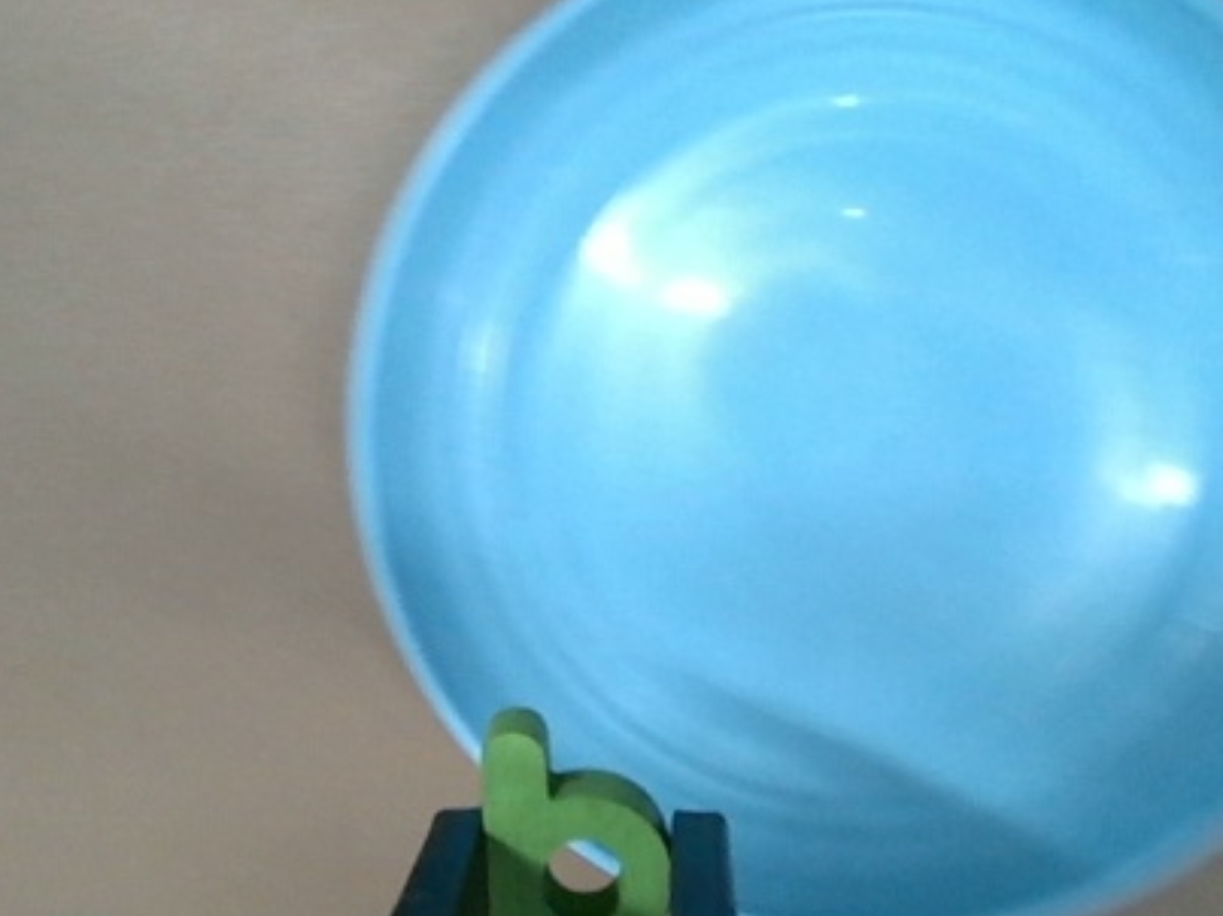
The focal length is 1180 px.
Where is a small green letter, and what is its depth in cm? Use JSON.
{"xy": [535, 808], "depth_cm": 15.3}
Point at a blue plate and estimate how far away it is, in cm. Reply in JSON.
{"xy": [899, 404], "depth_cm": 24.1}
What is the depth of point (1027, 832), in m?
0.236
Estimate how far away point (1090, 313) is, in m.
0.234
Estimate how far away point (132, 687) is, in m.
0.269
